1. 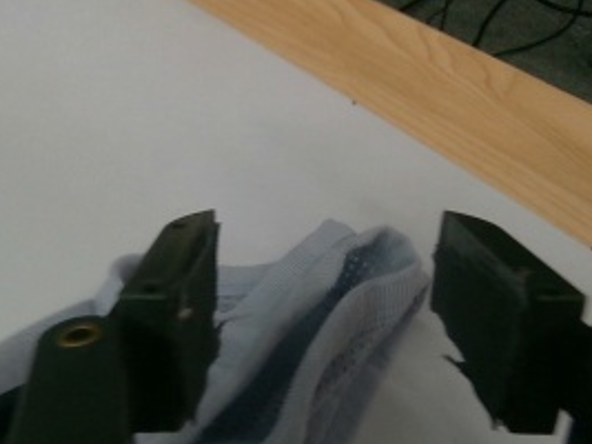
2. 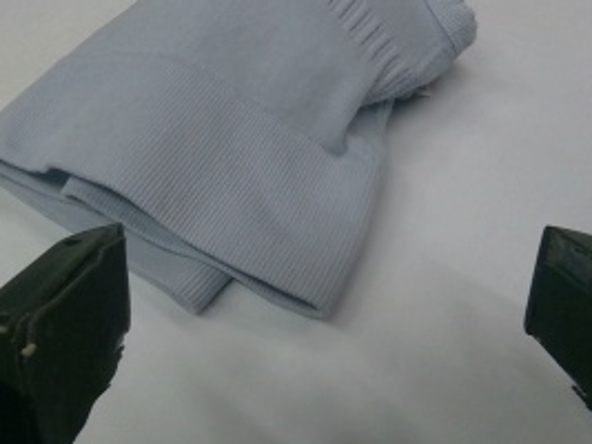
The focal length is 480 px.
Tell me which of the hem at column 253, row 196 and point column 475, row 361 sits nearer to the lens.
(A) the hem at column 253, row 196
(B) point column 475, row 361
(B) point column 475, row 361
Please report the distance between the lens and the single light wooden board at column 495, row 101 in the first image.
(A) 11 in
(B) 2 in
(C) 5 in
(A) 11 in
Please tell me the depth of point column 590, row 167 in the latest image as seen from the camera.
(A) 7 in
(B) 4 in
(A) 7 in
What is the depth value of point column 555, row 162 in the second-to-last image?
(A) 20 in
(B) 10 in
(B) 10 in
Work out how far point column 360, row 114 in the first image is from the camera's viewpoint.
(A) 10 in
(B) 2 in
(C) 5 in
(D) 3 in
(A) 10 in
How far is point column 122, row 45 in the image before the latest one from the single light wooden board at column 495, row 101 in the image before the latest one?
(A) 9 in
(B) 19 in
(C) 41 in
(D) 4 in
(A) 9 in
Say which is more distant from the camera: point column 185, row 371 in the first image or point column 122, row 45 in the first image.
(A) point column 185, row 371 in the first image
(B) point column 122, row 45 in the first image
(B) point column 122, row 45 in the first image
